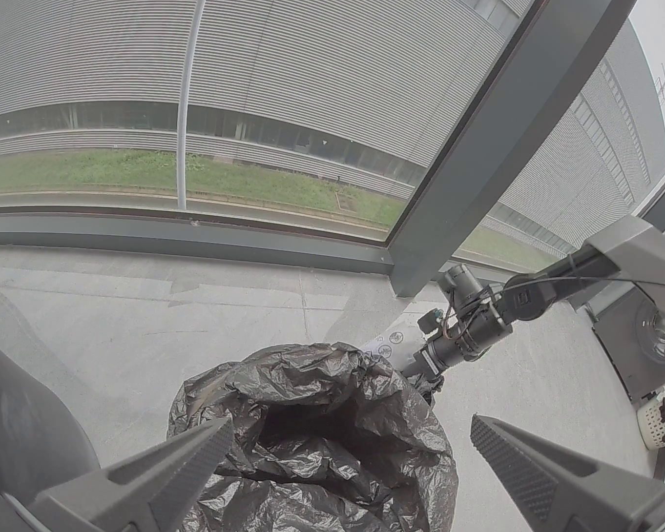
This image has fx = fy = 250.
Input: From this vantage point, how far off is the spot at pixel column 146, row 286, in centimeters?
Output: 45.8 centimeters
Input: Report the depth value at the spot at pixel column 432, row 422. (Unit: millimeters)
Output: 206 millimeters
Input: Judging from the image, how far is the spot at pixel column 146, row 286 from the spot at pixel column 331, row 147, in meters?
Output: 0.482 meters
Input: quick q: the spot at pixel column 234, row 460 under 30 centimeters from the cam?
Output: yes
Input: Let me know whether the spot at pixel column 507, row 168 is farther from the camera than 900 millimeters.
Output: no
